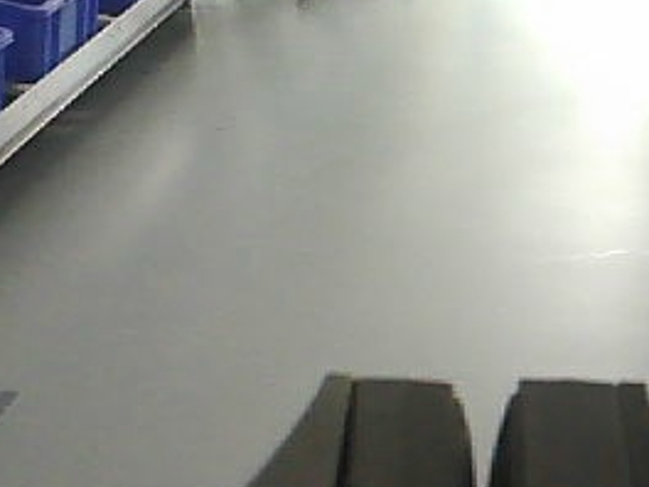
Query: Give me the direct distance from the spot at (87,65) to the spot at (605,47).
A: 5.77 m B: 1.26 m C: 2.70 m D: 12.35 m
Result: B: 1.26 m
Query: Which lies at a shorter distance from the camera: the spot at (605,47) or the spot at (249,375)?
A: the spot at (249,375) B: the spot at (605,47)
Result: A: the spot at (249,375)
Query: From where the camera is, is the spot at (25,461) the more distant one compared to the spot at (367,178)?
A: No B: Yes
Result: A: No
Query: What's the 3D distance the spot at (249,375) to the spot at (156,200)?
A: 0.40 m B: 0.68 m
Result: B: 0.68 m
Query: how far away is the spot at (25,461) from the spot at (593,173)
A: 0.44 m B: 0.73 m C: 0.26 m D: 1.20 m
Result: D: 1.20 m
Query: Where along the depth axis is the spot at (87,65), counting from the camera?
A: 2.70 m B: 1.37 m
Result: A: 2.70 m
